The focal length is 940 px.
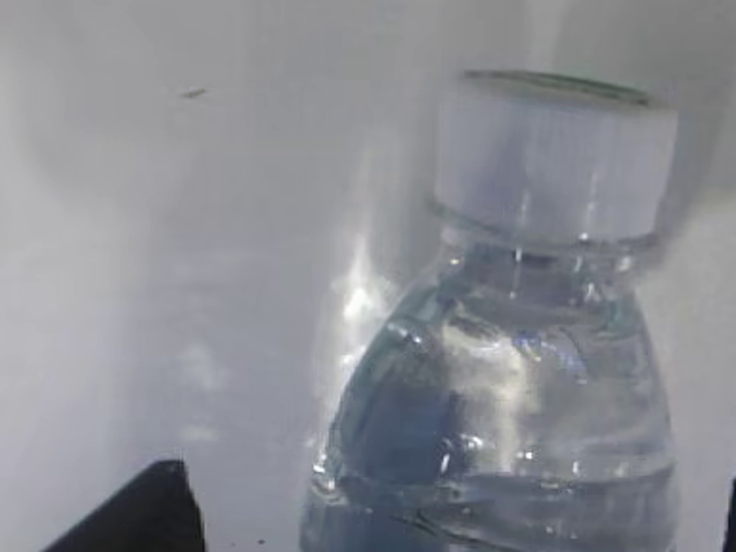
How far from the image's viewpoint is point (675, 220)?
0.158 metres

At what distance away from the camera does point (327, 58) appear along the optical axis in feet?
0.510

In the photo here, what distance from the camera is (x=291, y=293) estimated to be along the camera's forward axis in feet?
0.558

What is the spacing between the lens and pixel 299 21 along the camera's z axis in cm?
15.4

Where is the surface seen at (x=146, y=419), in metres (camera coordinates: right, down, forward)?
(-0.041, 0.027, 0.182)

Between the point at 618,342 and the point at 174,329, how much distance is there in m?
0.080

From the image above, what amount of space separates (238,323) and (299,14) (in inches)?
2.19

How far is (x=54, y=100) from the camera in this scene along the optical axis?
0.163 meters

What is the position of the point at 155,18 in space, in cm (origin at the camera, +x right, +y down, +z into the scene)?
(-3.4, -4.1, 15.7)

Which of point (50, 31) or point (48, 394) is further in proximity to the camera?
point (48, 394)

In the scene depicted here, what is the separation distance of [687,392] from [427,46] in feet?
0.256

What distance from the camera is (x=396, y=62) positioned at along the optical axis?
154mm

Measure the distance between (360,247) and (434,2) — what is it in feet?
0.142

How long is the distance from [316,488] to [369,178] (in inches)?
2.32

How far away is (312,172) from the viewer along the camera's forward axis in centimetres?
16.2

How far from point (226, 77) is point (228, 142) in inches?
0.42

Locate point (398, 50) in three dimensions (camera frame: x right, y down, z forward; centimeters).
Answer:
(0.5, -3.7, 15.4)

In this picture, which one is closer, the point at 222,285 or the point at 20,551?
the point at 222,285

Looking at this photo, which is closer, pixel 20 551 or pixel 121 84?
pixel 121 84

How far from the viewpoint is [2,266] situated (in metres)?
0.174

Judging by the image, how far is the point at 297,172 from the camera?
0.162m
